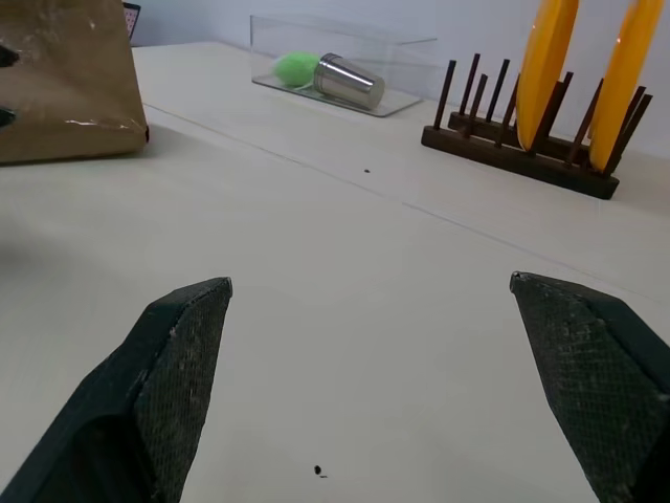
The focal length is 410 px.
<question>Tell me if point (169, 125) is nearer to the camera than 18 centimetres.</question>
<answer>No.</answer>
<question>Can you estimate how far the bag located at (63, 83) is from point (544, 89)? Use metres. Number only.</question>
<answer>0.424</answer>
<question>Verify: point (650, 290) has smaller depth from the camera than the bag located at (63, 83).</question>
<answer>Yes.</answer>
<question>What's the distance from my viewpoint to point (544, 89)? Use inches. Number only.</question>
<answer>15.2</answer>
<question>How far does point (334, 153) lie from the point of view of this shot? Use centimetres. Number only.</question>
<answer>40.3</answer>
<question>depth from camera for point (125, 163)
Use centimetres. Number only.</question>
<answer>34.3</answer>
